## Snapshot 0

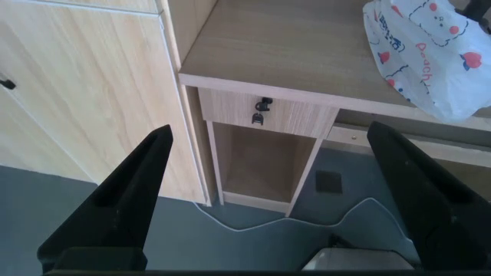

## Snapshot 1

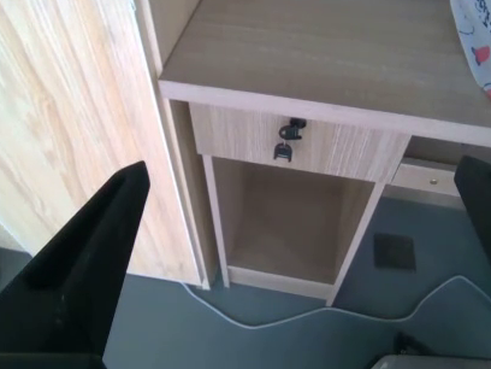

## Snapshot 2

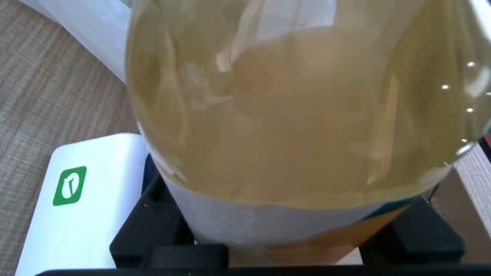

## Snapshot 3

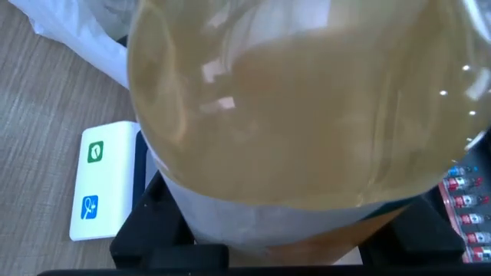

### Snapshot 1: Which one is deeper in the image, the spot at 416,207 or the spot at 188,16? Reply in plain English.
That would be the spot at 416,207.

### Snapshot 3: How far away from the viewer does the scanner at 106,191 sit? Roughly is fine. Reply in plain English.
The scanner at 106,191 sits about 8 inches away.

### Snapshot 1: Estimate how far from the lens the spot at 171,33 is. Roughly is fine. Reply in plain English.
The spot at 171,33 sits about 20 inches away.

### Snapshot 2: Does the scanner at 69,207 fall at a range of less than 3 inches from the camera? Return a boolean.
False

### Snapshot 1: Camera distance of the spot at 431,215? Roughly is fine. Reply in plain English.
The camera is 48 inches from the spot at 431,215.

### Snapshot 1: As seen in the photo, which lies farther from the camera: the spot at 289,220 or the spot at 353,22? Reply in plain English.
Looks like the spot at 289,220.

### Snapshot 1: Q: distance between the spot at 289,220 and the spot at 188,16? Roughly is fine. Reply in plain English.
approx 25 inches

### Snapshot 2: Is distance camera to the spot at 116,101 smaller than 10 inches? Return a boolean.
True

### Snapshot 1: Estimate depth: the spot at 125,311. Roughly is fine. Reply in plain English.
Roughly 42 inches.

